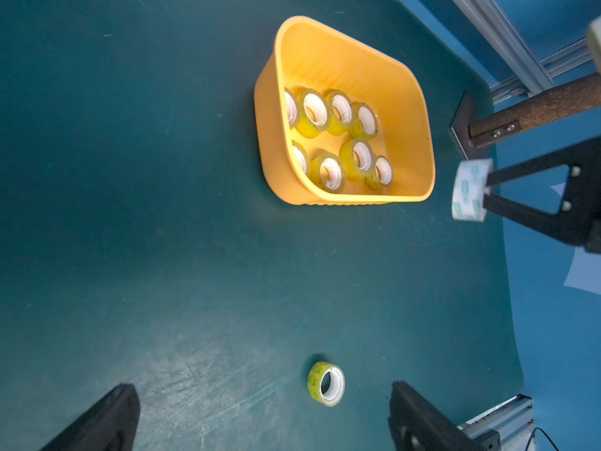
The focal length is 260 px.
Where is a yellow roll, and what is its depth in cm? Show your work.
Position in the image: (364, 129)
Edge pixels: (362, 137), (367, 105)
Apparent size = sqrt((367 - 362)^2 + (137 - 105)^2) = 32 px
Real size: about 4.3 cm
Distance from the camera = focal length * real size / apparent size = 260 * 4.3 / 32 = 34.9 cm
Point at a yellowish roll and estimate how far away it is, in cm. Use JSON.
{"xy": [356, 153], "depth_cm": 33.8}
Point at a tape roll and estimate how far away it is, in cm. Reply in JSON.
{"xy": [328, 397], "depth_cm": 27.3}
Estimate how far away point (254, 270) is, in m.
0.255
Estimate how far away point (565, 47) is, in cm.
56.4
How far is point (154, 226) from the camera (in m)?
0.213
